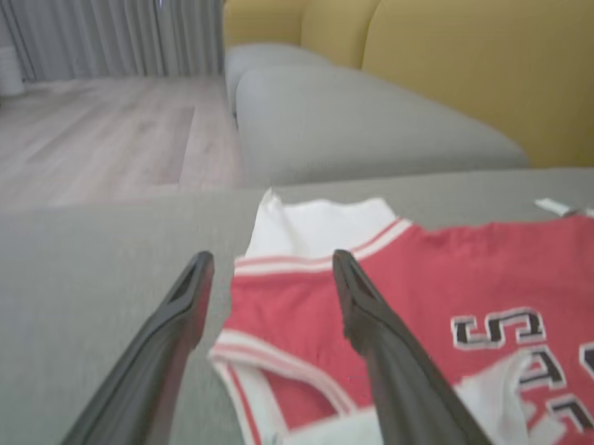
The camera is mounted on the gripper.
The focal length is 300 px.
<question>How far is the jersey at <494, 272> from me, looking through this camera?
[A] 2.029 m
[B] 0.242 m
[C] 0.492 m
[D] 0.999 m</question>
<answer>B</answer>
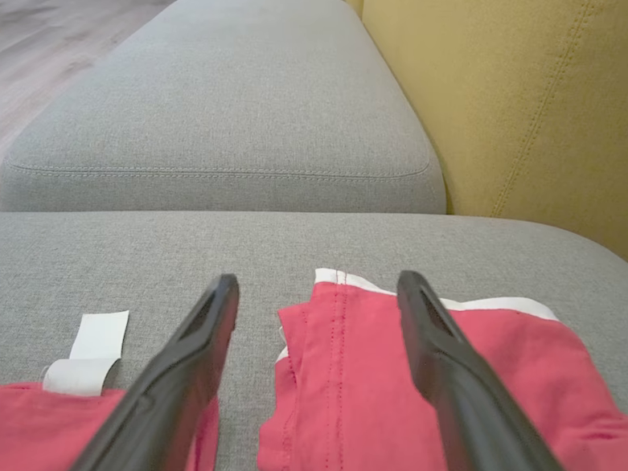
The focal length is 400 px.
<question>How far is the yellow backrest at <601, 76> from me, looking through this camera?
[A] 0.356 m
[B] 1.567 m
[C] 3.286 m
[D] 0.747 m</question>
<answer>A</answer>
